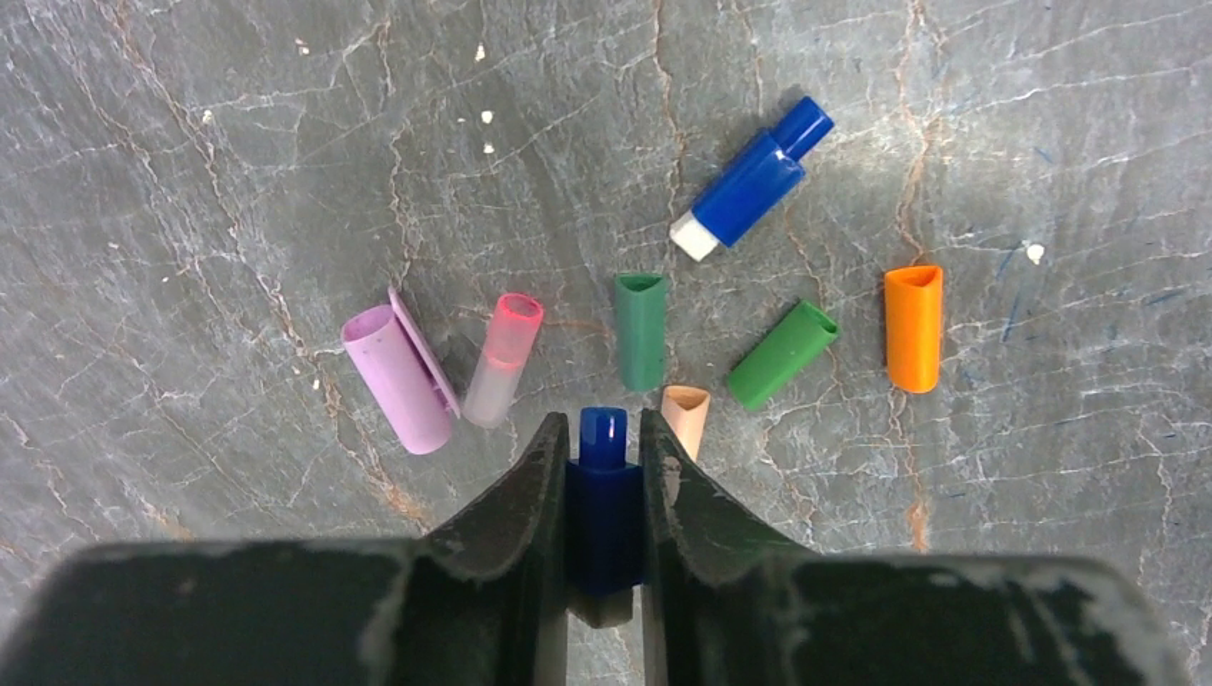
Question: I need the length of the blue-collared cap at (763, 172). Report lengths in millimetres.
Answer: 40 millimetres.

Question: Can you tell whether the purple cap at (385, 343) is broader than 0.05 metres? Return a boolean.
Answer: False

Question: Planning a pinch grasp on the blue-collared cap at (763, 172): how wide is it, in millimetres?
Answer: About 13 millimetres, judging by the image.

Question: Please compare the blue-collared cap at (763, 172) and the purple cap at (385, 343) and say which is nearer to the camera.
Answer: Pretty sure it's the blue-collared cap.

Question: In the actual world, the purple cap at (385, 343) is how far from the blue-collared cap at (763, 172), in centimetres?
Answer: 10.0 centimetres

